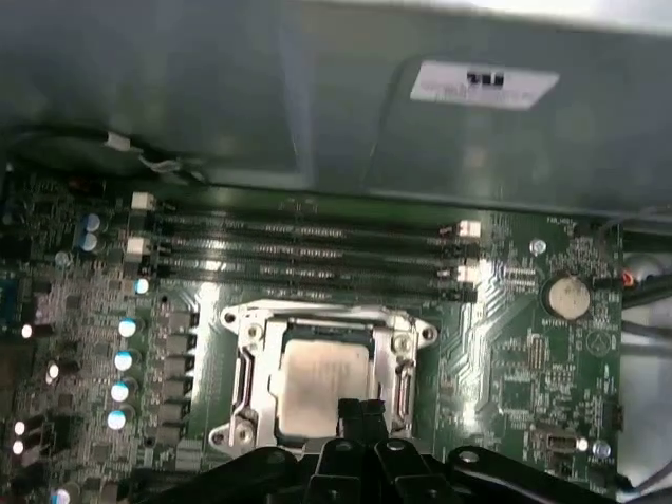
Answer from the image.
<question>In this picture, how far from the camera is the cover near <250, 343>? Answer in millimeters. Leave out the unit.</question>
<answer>192</answer>
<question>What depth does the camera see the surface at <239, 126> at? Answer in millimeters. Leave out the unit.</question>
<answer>138</answer>
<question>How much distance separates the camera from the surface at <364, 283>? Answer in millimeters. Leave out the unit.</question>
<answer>200</answer>
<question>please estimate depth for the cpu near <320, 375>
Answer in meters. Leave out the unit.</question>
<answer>0.188</answer>
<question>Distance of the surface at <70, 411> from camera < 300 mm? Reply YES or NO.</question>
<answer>YES</answer>
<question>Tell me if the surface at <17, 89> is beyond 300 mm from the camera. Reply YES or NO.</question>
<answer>NO</answer>
